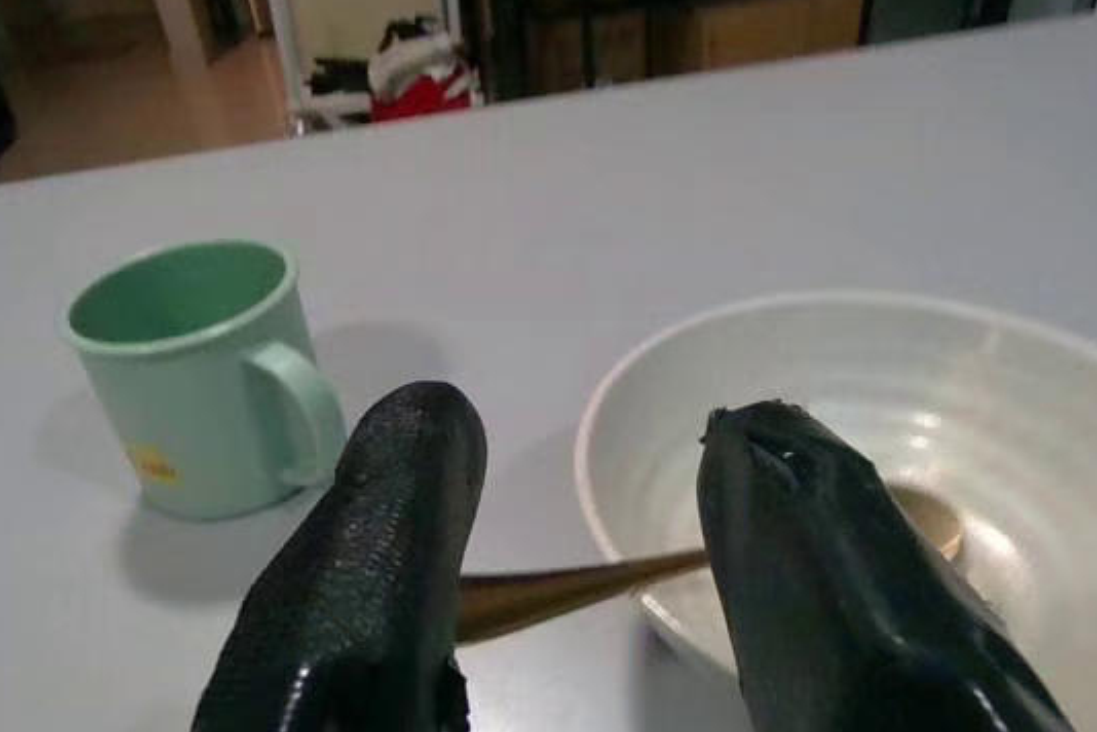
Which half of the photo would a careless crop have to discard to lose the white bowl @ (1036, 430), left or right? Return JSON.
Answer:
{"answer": "right"}
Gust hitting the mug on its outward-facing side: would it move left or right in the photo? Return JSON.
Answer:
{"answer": "right"}
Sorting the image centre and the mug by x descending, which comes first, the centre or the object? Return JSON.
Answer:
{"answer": "the centre"}
